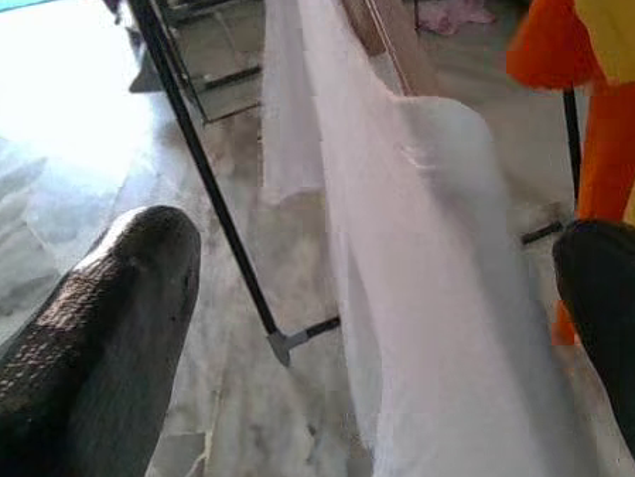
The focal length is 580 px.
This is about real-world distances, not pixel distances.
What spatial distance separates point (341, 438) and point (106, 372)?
0.80 metres

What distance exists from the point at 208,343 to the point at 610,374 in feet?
2.98

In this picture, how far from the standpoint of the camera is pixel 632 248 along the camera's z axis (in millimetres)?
77

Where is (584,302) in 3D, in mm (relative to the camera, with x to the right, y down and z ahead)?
(42, 10, 88)

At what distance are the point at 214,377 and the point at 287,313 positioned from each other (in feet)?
0.50

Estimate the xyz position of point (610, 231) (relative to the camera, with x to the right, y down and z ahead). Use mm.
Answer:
(44, -1, 84)

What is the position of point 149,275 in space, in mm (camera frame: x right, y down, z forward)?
(-22, 5, 77)

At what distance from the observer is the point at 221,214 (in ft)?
2.56

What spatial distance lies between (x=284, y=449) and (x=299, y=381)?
4.00 inches

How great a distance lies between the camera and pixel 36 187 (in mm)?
1301

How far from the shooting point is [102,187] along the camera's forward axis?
4.147 feet

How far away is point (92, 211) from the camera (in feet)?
3.99

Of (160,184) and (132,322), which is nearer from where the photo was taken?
(132,322)

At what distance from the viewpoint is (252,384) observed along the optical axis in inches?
35.16

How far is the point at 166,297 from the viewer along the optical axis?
0.272 ft

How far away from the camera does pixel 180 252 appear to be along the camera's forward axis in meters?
0.09

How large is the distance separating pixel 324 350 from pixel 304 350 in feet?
0.10

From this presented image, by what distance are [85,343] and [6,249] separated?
126.6cm

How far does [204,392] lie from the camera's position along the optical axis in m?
0.90
